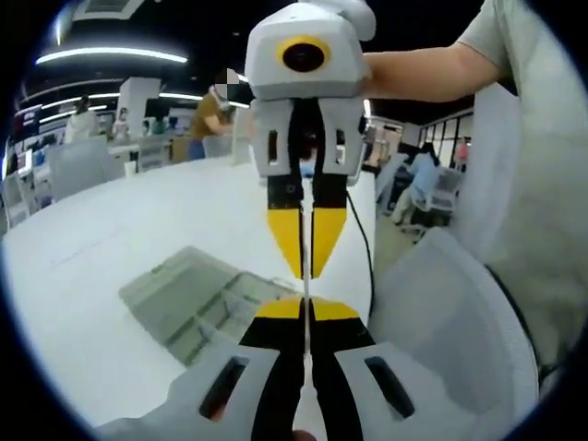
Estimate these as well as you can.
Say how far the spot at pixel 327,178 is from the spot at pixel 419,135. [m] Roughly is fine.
6.3 metres
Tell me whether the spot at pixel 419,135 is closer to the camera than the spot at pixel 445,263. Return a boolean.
false
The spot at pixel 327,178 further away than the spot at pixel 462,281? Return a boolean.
false
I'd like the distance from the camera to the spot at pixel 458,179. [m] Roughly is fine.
1.8 metres
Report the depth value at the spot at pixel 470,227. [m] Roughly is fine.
1.7 metres
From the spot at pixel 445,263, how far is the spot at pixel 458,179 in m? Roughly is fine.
2.5 metres
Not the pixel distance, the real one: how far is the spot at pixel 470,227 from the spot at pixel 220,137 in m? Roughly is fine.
2.9 metres
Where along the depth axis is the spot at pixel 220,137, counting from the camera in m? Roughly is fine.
1.4 metres
